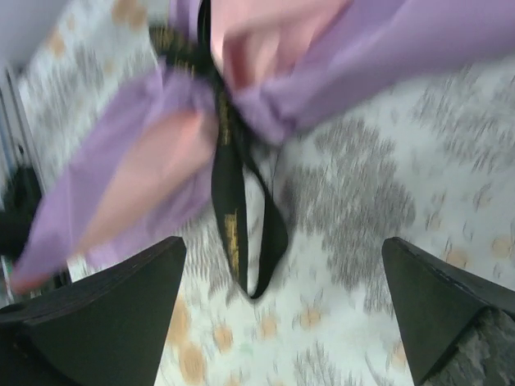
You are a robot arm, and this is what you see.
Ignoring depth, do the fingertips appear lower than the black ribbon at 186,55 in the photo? yes
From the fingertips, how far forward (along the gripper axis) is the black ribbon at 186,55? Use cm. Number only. 13
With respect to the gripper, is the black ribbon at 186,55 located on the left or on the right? left
